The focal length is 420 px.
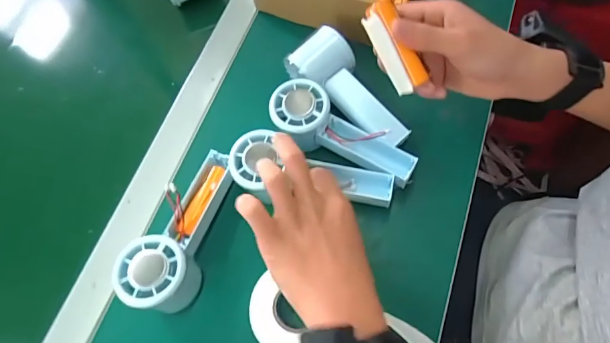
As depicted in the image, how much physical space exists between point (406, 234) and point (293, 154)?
18.4cm

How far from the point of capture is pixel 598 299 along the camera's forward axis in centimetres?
33.1

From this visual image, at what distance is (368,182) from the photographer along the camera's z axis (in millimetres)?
404

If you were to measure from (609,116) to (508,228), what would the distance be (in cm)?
15.6

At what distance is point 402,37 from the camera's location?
12.22 inches

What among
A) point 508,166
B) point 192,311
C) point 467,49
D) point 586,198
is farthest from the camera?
point 508,166

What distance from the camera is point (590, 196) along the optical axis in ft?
1.16

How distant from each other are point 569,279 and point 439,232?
12.5 cm

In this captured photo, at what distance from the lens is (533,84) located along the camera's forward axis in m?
0.33

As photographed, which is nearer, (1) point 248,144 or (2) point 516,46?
(2) point 516,46

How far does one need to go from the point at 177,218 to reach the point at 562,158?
1.13m

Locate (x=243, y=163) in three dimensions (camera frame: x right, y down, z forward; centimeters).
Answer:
(-5.4, -0.8, 37.9)

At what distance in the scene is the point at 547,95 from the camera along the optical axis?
1.104ft

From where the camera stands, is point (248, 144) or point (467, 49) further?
point (248, 144)

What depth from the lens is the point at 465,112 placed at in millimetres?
410

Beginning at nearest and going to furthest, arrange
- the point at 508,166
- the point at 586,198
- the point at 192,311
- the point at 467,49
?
1. the point at 467,49
2. the point at 586,198
3. the point at 192,311
4. the point at 508,166

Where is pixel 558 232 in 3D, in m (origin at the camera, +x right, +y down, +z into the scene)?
(0.260, 0.062, 0.407)

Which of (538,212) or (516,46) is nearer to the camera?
(516,46)

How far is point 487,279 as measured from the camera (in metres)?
0.45

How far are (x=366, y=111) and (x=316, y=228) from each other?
15.9 centimetres

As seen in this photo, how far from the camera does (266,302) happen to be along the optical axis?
37.5 cm

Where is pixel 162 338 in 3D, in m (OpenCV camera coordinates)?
(-0.129, 0.152, 0.400)

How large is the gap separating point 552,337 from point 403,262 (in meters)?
0.15
